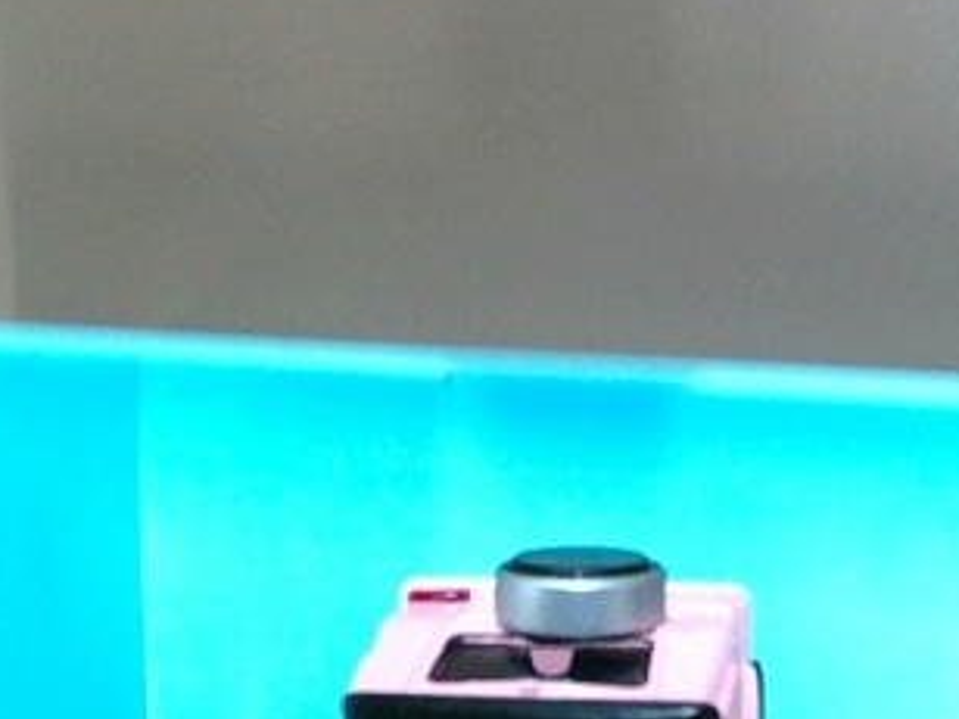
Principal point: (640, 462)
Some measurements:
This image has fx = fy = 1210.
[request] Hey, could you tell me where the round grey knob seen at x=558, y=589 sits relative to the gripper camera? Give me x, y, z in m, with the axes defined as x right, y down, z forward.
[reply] -0.010, 0.015, 0.144
